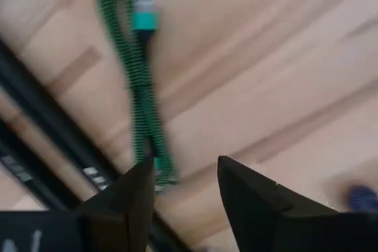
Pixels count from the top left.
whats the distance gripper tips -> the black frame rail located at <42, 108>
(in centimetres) 12.4 cm
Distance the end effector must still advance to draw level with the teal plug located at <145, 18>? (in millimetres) 58 mm
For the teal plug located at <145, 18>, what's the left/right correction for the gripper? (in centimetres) 2.4 cm to the left
